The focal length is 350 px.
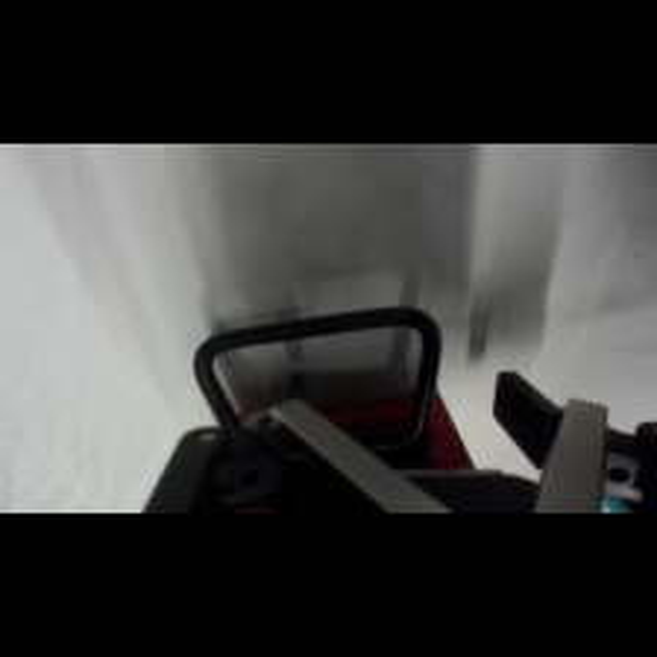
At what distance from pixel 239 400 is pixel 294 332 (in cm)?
7.2

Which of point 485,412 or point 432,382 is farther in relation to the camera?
point 485,412

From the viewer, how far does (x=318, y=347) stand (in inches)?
7.08

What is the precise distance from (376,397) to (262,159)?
5.05 inches

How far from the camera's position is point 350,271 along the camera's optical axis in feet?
0.530

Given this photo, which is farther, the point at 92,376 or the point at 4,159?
the point at 92,376

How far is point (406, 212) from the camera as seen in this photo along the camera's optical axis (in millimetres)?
150

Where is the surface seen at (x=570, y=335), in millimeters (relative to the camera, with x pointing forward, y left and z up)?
(176, -119, -1)

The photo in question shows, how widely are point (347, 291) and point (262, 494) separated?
9.6 centimetres

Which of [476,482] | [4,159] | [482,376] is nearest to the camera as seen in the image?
[476,482]

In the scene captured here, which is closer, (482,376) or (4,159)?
(4,159)

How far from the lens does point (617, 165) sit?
0.141 meters

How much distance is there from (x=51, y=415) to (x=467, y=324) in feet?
0.764

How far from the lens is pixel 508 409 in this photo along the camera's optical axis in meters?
0.136

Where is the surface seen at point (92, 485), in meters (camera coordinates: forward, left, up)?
(0.228, 0.153, -0.098)

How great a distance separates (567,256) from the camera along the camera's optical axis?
6.22 inches

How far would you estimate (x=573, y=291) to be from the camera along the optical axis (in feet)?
0.543

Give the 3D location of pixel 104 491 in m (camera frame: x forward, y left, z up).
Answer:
(0.231, 0.147, -0.103)

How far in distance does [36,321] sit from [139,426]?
0.076 m

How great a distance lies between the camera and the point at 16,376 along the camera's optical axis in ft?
0.620

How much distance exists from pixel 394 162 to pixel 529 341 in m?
0.110

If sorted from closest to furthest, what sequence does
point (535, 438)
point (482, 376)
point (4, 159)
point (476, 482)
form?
point (476, 482)
point (535, 438)
point (4, 159)
point (482, 376)

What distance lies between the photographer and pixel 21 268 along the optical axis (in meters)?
0.162
